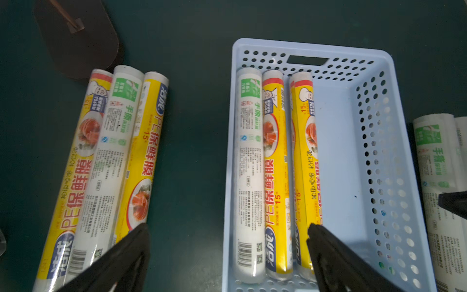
Q: which direction does the basket at <372, 206> need to be dragged to reach the white roll at <248, 260>, right or left? Format: JSON
A: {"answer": "left"}
Q: Say the robot moves its gripper 0.1 metres forward in the direction it's pointing. Would the fingertips end up short of where they'd be level with the white roll at <248, 260>? Format: JSON
A: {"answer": false}
Q: up or down in the image to move the gripper toward the white roll at <248, 260>? Format: JSON
A: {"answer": "down"}
Q: Moving the basket at <372, 206> toward the white roll at <248, 260>: up or down, as seen in the picture? Format: JSON
A: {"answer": "down"}
